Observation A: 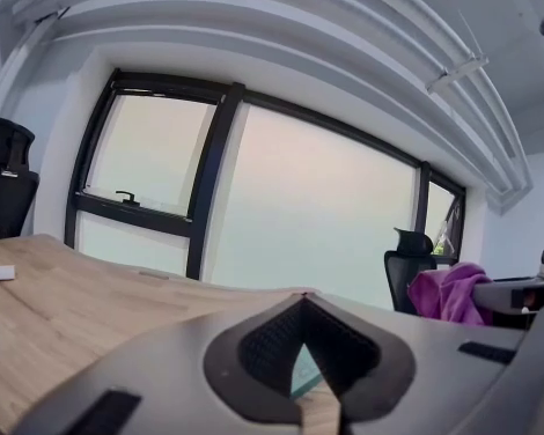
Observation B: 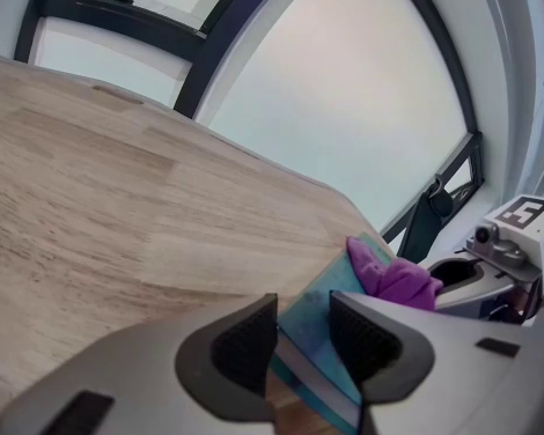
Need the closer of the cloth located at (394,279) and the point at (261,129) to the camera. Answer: The cloth located at (394,279).
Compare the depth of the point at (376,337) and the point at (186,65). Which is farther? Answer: The point at (186,65).
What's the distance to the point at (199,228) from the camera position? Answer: 14.8 cm.
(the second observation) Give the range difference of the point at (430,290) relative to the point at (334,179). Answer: -83.4 cm.
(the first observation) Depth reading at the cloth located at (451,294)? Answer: 13.7 cm.
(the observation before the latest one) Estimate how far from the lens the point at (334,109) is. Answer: 92.6 cm.
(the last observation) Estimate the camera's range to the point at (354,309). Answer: 7.9 cm.
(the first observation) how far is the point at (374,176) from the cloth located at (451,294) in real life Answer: 121.7 cm.
